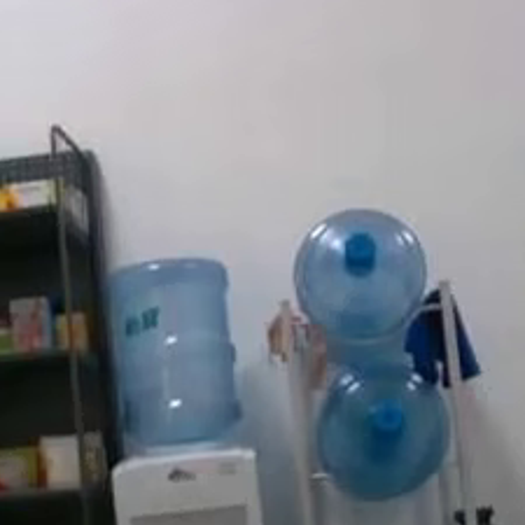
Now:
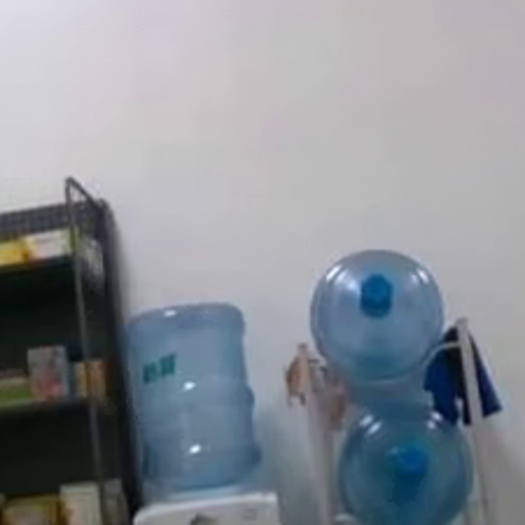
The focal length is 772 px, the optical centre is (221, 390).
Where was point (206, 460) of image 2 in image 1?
[186, 415]
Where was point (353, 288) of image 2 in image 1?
[337, 246]
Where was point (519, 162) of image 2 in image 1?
[509, 126]
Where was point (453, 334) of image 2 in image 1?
[436, 296]
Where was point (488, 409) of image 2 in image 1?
[467, 372]
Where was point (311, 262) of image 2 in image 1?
[297, 221]
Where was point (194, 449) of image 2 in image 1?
[174, 403]
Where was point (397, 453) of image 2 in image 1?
[376, 413]
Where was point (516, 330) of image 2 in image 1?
[499, 295]
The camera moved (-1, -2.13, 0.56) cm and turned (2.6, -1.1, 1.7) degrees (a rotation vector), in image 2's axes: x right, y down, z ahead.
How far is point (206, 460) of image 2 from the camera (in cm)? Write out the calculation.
In image 1: (186, 415)
Lens distortion: small
Corrected for the turn = (186, 415) rotated by (-2.6, 1.1, -1.7) degrees = (202, 451)
Parallax in y = 451 − 460 = -9 px, too small to triangulate
Estimated depth ≈ 165.2 cm
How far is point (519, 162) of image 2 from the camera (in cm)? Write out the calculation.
In image 1: (509, 126)
Lens distortion: small
Corrected for the turn = (509, 126) rotated by (-2.6, 1.1, -1.7) degrees = (514, 154)
Parallax in y = 154 − 162 = -8 px, too small to triangulate
Estimated depth ≈ 193.9 cm
